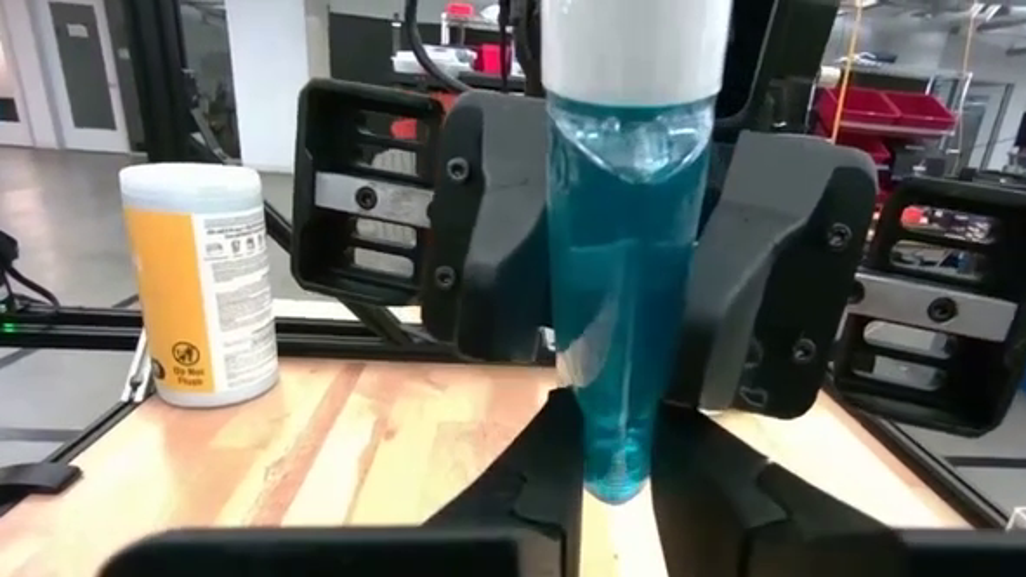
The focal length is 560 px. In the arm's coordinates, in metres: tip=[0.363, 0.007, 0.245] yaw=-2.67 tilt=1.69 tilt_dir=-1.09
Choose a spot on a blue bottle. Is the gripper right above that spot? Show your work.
Blue bottle: pixel (631, 89)
Where the gripper would land: below the image
Gap right in the image ~ -0.004 m
Gap up in the image ~ -0.026 m (measured parallel to the ground, though from here the point appears above the landing spot)
Image right, in the arm's axes = (cos(yaw), sin(yaw)) = (cos(-2.67), sin(-2.67)) = (-0.891, -0.454)
Image up, in the arm's axes = (-sin(yaw), cos(yaw)) = (0.454, -0.891)
Move = gap right * image right + gap up * image up = -0.004 * (-0.891, -0.454) + (-0.026) * (0.454, -0.891) = (-0.008, 0.025) m
Goal = tip + move = (0.363, 0.007) + (-0.008, 0.025) = (0.355, 0.032) m
Length of the move = sqrt((-0.008)**2 + 0.025**2) = 0.026 m
Lined up (within 0.02 m)? 0.026 >= 0.02, so no
